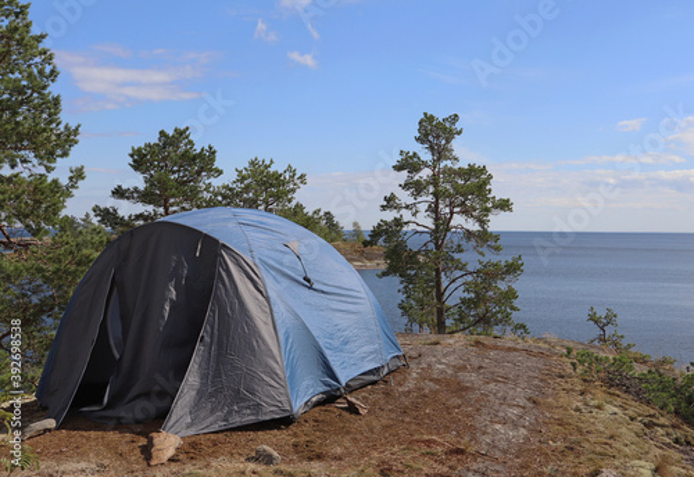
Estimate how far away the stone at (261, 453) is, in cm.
506.2
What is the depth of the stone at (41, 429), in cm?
565.6
